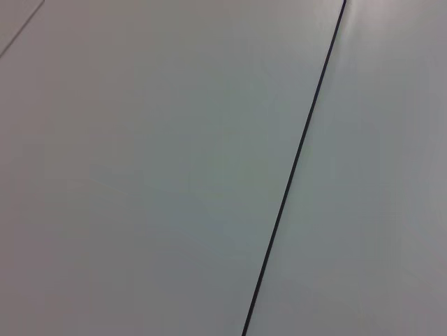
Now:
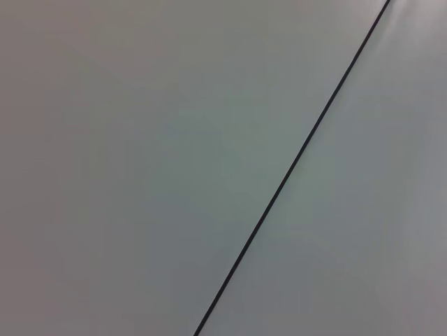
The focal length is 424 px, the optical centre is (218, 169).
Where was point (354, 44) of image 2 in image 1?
[311, 87]
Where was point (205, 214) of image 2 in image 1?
[208, 282]
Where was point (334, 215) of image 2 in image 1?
[329, 254]
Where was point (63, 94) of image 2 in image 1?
[51, 198]
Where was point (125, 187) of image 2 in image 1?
[126, 274]
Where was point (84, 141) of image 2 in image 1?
[79, 239]
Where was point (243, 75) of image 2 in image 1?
[215, 140]
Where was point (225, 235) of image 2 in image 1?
[231, 298]
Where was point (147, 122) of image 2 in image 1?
[134, 206]
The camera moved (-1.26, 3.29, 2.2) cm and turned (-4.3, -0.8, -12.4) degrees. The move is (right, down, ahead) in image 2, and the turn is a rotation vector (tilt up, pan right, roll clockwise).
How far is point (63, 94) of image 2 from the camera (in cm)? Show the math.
Same point in image 1: (51, 198)
Lens distortion: small
With the camera's turn undone = (51, 198) rotated by (4.3, 0.8, 12.4) degrees = (59, 131)
Disparity in y = 131 - 94 = 37 px
Pixels from centre = 131 - 169 = -38 px
Depth = (focal length × move down - pixels from centre × move ahead) / disparity = (424 × 3.29 - (-38) × 2.2) / 37 = (1394.96 - (-83.6)) / 37 = 1478.56 / 37 = 40.0 cm
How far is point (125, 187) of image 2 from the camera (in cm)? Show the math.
Same point in image 1: (126, 274)
Lens distortion: small
With the camera's turn undone = (126, 274) rotated by (4.3, 0.8, 12.4) degrees = (117, 220)
Disparity in y = 220 - 187 = 33 px
Pixels from centre = 220 - 169 = 51 px
Depth = (focal length × move down - pixels from centre × move ahead) / disparity = (424 × 3.29 - 51 × 2.2) / 33 = (1394.96 - 112.2) / 33 = 1282.76 / 33 = 38.9 cm
